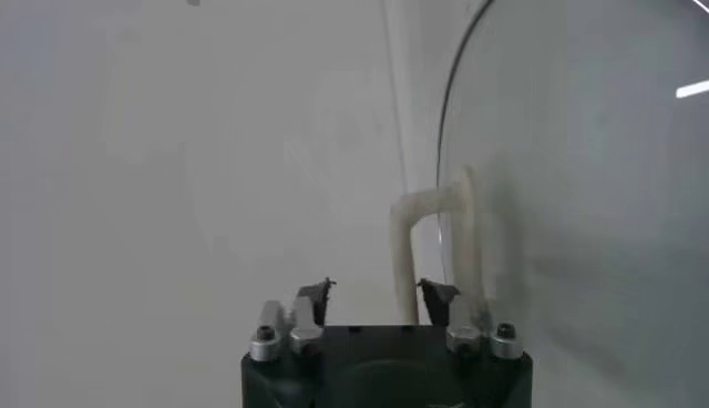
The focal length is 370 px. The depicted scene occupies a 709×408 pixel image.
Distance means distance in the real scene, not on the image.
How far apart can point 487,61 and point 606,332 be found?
0.168 metres

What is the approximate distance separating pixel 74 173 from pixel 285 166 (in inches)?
10.60

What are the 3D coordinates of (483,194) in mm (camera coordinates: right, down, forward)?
(93, -8, 266)

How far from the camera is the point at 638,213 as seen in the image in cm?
13.2

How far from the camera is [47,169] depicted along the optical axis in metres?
0.462

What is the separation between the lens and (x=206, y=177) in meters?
0.497

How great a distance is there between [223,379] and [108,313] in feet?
0.566

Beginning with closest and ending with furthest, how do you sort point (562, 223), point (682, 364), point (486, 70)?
point (682, 364)
point (562, 223)
point (486, 70)

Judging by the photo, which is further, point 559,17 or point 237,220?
point 237,220

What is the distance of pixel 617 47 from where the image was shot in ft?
0.432

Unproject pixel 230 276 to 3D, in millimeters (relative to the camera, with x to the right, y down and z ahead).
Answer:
(-172, 97, 500)

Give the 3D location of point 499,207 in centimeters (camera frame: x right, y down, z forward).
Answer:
(9.7, 0.2, 24.7)

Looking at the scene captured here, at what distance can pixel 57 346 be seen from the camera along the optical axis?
456 mm

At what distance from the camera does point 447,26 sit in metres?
0.295

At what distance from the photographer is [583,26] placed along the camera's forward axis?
14.8 centimetres

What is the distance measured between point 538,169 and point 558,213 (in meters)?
0.026

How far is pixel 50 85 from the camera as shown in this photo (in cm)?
47.1

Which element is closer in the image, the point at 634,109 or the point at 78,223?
the point at 634,109

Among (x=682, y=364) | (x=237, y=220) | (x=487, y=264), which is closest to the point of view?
(x=682, y=364)

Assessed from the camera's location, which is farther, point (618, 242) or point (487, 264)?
point (487, 264)

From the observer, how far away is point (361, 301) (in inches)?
20.70

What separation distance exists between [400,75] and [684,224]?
40.8 cm

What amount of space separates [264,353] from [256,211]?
381mm
